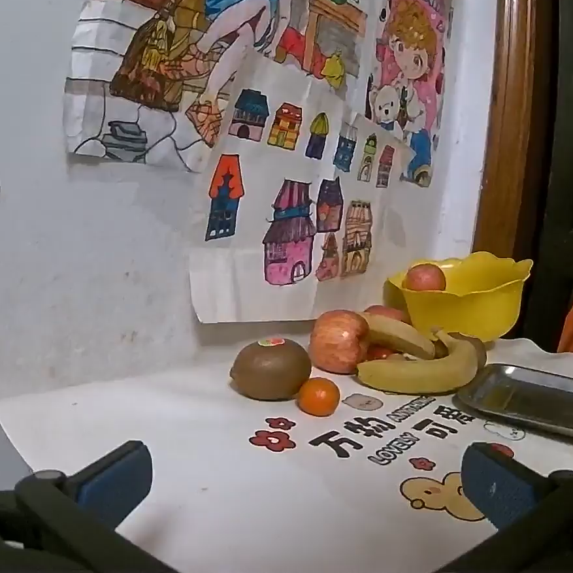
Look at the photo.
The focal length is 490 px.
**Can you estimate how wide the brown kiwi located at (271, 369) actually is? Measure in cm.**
Something like 7 centimeters.

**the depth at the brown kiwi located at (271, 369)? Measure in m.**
Somewhere near 0.39 meters.

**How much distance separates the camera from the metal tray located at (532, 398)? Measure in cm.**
Close to 49 centimeters.

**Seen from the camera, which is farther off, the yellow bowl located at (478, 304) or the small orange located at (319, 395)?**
The more distant is the yellow bowl.

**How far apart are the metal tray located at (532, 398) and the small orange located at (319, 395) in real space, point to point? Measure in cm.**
Roughly 26 centimeters.

